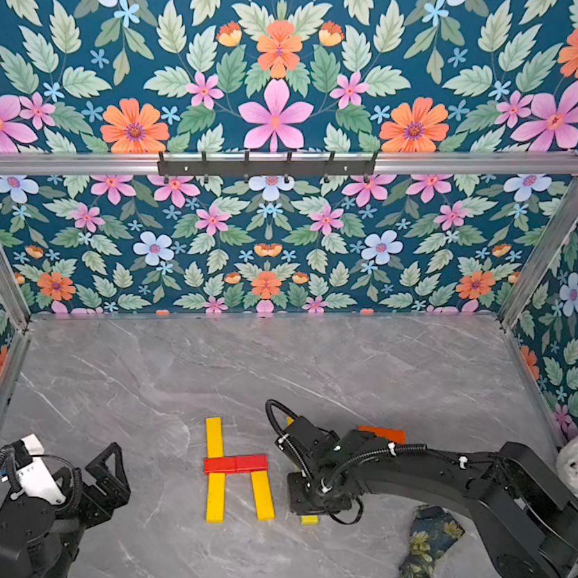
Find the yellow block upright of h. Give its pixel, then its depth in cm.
(213, 427), 102.1 cm
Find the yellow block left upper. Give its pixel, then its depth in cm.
(215, 500), 91.7 cm
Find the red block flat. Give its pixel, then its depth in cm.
(212, 465), 98.2 cm
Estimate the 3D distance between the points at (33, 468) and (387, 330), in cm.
87.7
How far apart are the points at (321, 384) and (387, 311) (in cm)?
30.0
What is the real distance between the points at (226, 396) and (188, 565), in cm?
35.3
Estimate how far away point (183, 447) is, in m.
1.006
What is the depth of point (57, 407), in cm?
106.8
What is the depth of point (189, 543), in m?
0.889
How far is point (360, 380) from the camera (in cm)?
110.7
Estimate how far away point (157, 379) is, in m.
1.112
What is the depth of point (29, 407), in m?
1.072
